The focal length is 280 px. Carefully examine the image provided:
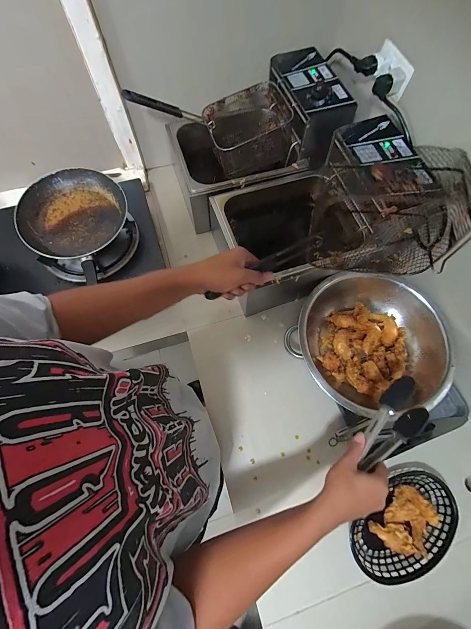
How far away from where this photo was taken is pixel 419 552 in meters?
0.518

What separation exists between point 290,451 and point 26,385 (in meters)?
0.561

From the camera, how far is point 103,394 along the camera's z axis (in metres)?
0.251

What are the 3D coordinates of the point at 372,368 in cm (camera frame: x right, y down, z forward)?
(30.8, 12.1, 61.6)

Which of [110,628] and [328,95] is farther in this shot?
[328,95]

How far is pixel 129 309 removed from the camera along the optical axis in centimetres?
39.0

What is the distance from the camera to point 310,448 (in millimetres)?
616

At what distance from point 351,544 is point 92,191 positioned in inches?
37.52

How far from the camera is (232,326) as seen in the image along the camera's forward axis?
720mm

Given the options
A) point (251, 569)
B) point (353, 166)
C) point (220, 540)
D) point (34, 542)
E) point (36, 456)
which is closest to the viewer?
point (34, 542)

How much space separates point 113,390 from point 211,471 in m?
0.268

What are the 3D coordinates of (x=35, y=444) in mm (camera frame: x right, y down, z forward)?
(-123, 80, 170)

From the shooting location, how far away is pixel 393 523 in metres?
0.546

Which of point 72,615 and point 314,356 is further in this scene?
point 314,356

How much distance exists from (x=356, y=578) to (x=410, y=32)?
116.4 cm

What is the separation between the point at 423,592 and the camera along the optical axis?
0.519 m

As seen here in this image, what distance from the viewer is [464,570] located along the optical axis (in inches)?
20.44

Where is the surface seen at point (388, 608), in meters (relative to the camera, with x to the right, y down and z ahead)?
(0.284, 0.544, 0.510)

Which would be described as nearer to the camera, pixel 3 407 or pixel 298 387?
pixel 3 407

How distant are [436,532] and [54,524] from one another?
0.693m

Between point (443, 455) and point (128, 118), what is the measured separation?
1163mm

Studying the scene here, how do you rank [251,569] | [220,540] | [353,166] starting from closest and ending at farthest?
1. [251,569]
2. [220,540]
3. [353,166]

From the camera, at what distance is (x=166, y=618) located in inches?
10.76
